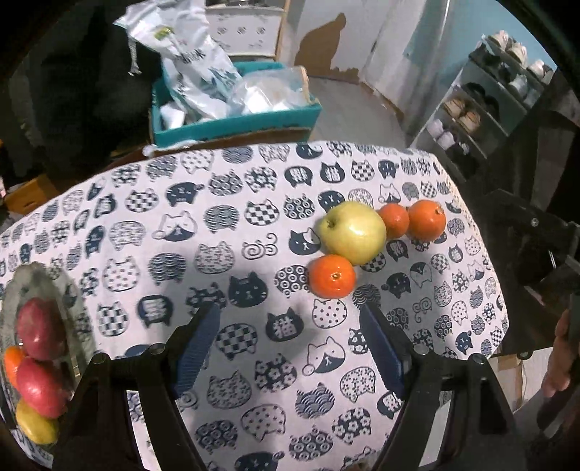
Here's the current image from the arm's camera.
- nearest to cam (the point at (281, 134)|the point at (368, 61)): The point at (281, 134).
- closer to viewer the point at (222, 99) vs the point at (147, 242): The point at (147, 242).
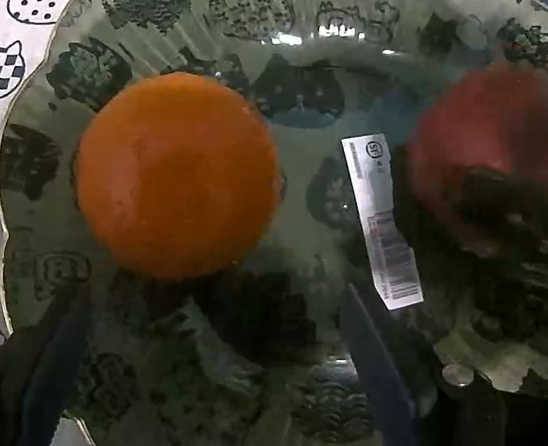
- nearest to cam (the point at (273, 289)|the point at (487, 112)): The point at (487, 112).
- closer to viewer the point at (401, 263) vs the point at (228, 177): The point at (228, 177).
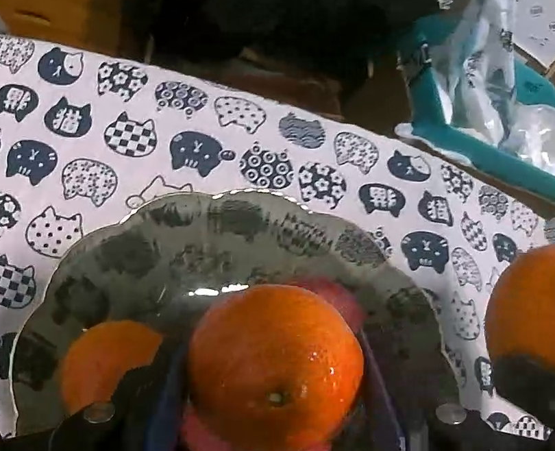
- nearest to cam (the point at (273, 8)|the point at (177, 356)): The point at (177, 356).
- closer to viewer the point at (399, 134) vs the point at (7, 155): The point at (7, 155).
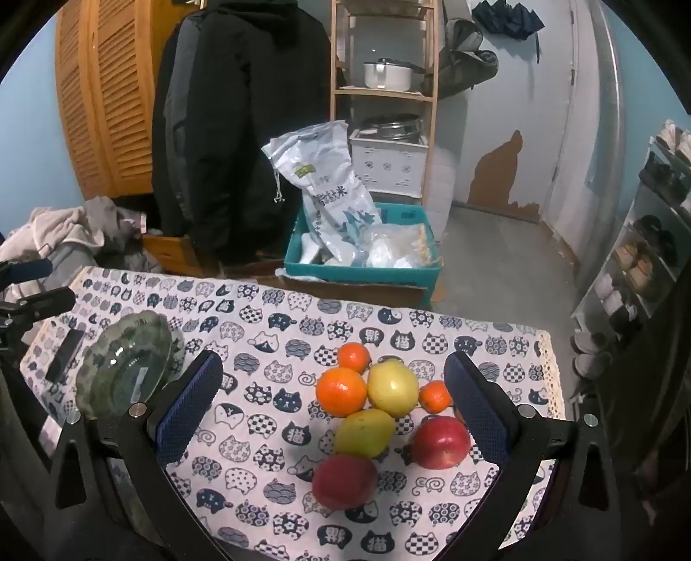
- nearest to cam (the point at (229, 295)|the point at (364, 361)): The point at (364, 361).
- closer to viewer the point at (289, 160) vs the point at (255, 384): The point at (255, 384).
